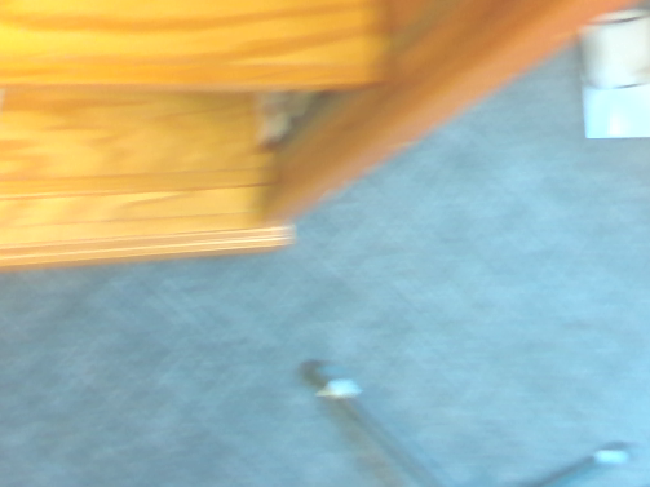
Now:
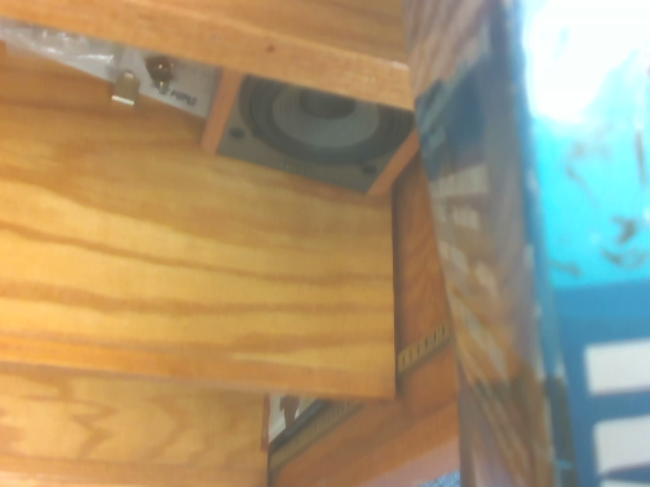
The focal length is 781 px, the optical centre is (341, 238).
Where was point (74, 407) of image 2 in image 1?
[91, 133]
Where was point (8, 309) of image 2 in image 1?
[46, 40]
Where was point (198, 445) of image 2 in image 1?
[204, 153]
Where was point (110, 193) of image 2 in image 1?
out of view
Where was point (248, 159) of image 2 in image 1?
out of view
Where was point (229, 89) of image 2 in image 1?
out of view
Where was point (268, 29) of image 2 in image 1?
out of view
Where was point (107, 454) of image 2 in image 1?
[129, 168]
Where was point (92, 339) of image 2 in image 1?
[121, 58]
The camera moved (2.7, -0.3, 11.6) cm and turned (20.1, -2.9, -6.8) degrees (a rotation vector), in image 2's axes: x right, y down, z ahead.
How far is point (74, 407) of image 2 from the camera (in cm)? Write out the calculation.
In image 1: (91, 133)
Lens distortion: small
With the camera's turn undone = (91, 133) rotated by (-20.1, 2.9, 6.8) degrees = (130, 382)
Parallax in x = 130 - 74 = 56 px
Pixels from centre = 130 - 341 = -211 px
Depth = (focal length × move right - pixels from centre × move ahead) / parallax = (781 × 2.7 - (-211) × 11.6) / 56 = (2108.7 - (-2447.6)) / 56 = 4556.3 / 56 = 81.4 cm
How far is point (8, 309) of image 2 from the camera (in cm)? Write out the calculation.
In image 1: (46, 40)
Lens distortion: small
With the camera's turn undone = (46, 40) rotated by (-20.1, 2.9, 6.8) degrees = (107, 289)
Parallax in x = 107 - 8 = 99 px
Pixels from centre = 107 - 341 = -234 px
Depth = (focal length × move right - pixels from centre × move ahead) / parallax = (781 × 2.7 - (-234) × 11.6) / 99 = (2108.7 - (-2714.4)) / 99 = 4823.1 / 99 = 48.7 cm
